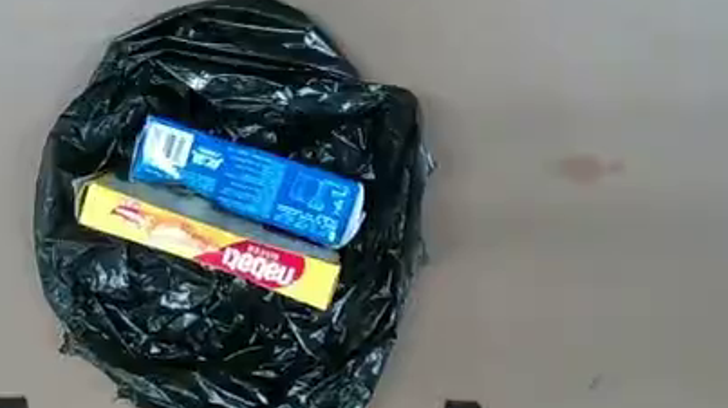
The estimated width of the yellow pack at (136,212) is 4.3 cm.
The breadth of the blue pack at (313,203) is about 5.2 cm.
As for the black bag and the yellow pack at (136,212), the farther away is the black bag.
